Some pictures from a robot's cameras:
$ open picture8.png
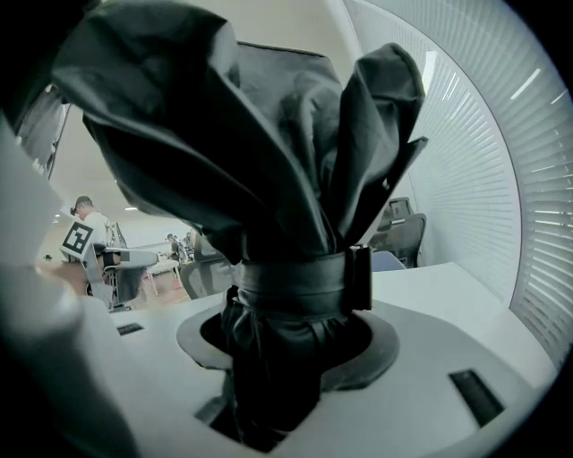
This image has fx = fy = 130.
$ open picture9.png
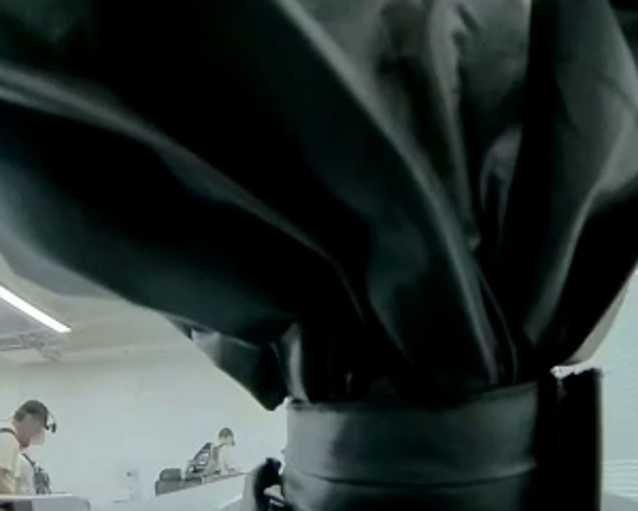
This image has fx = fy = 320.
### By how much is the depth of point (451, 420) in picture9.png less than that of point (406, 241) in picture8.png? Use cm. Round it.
77

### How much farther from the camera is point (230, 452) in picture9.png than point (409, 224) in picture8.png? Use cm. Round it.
296

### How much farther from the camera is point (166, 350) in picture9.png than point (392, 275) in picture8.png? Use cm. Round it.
378

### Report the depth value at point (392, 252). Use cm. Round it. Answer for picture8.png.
87

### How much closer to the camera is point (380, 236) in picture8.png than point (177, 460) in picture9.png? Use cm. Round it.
284

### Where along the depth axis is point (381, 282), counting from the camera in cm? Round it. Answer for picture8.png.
59

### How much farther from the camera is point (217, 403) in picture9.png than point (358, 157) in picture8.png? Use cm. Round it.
408

